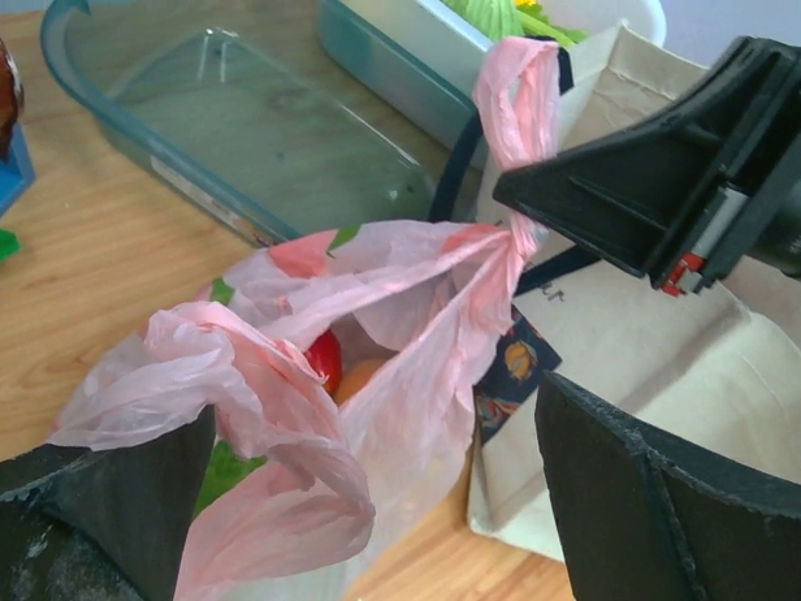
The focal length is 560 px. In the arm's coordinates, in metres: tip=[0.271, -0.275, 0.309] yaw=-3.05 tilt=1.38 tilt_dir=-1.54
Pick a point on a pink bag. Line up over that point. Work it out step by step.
Pink bag: at (403, 282)
Where the gripper would land: (240, 522)
Error right in the picture: about 0.040 m
Error up in the picture: about 0.082 m
Picture right, in the arm's axes = (cos(yaw), sin(yaw)) = (cos(-3.05), sin(-3.05)) = (-0.996, -0.091)
Picture up, in the arm's axes = (-sin(yaw), cos(yaw)) = (0.091, -0.996)
Move = error right * picture right + error up * picture up = 0.040 * (-0.996, -0.091) + 0.082 * (0.091, -0.996) = (-0.032, -0.085) m
Target = tip + move = (0.271, -0.275) + (-0.032, -0.085) = (0.239, -0.360) m
Length of the move = sqrt((-0.032)^2 + (-0.085)^2) = 0.091 m
Already lined up (within 0.02 m)? 0.091 >= 0.02, so no
